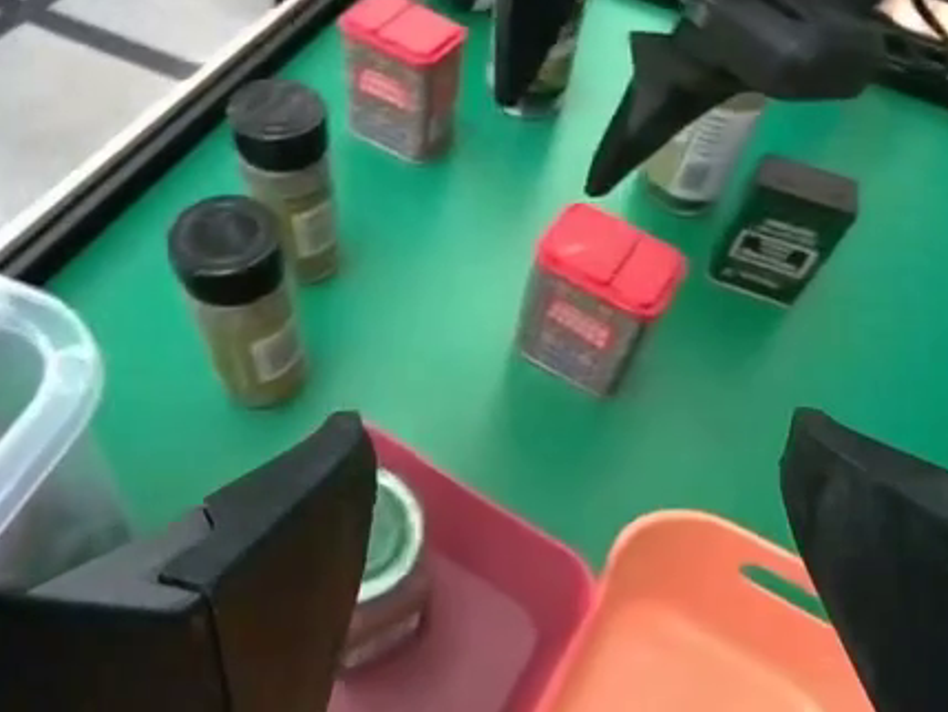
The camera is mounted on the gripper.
> Relative move from jaws to the green-lidded jar at (394, 595)?
A. left by 5 cm, down by 10 cm and forward by 8 cm
B. right by 5 cm, up by 10 cm and forward by 8 cm
C. right by 5 cm, down by 10 cm and forward by 8 cm
D. left by 5 cm, up by 10 cm and forward by 8 cm
A.
> Describe the move, relative to the hand, that would put the fingertips at the red-lidded paprika tin at (403, 40).
A. left by 7 cm, up by 7 cm and forward by 35 cm
B. right by 7 cm, down by 7 cm and forward by 35 cm
C. right by 7 cm, up by 7 cm and forward by 35 cm
D. left by 7 cm, down by 7 cm and forward by 35 cm
A.
> Does the pink tray at (511, 602) appear on the left or right relative to the tool tip?
A. right
B. left
B.
> I'm the arm. In my wrist camera, how far is the pink tray at (511, 602) above or below where I'm pointing?
A. down by 17 cm
B. up by 17 cm
A.
